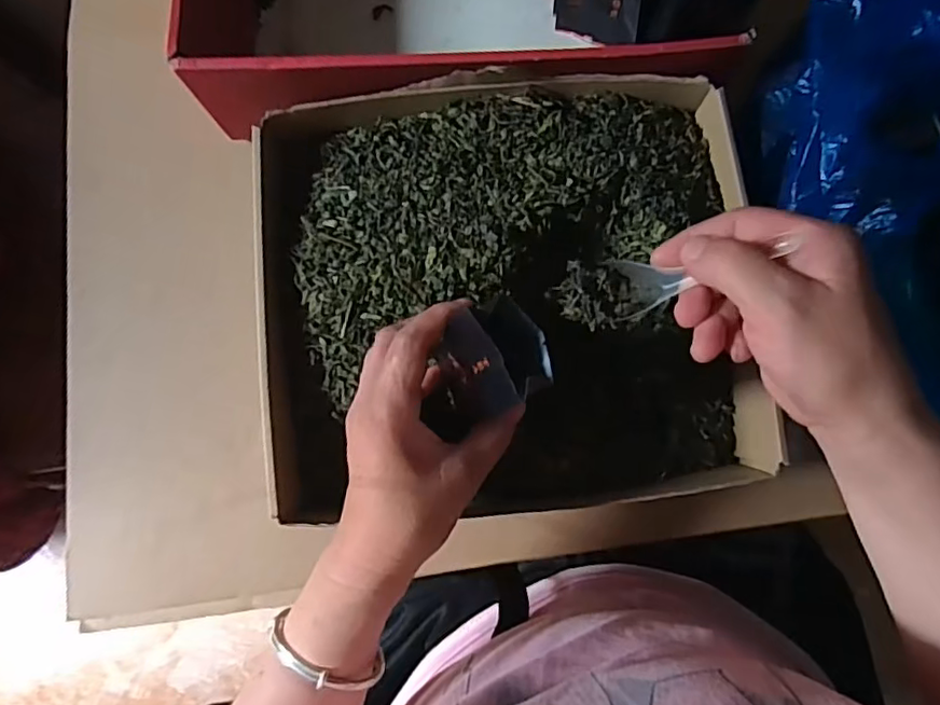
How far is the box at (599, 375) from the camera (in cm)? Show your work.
Edge pixels: (265, 408), (777, 408)
Actual size ≈ 36.4 cm
Apparent size = 777 − 265 = 512 px
Focal length ≈ 610 px
Depth = focal length × actual size / apparent size = 610 × 36.4 / 512 = 43.4 cm
